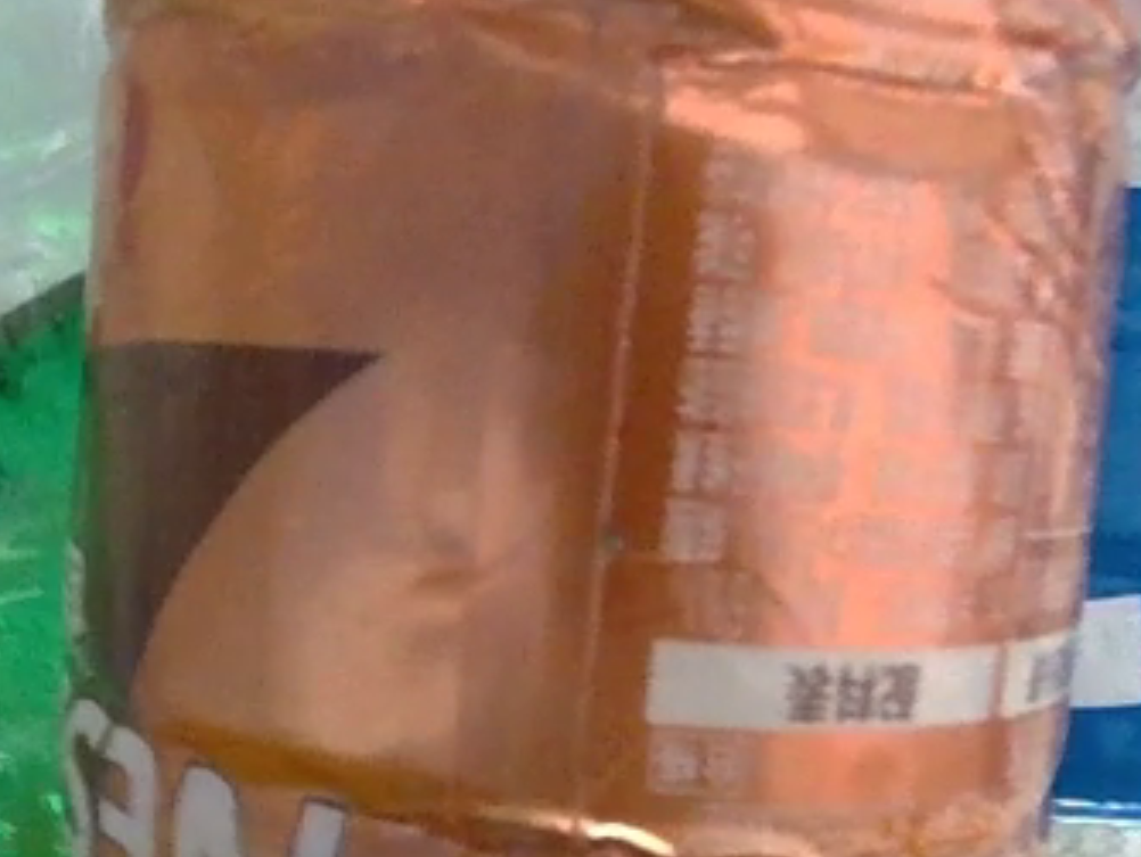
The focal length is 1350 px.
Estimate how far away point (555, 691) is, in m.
0.06
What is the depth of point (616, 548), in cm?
6.2
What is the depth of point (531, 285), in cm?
6.0
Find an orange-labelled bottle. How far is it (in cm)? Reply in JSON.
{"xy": [609, 544], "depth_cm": 6.2}
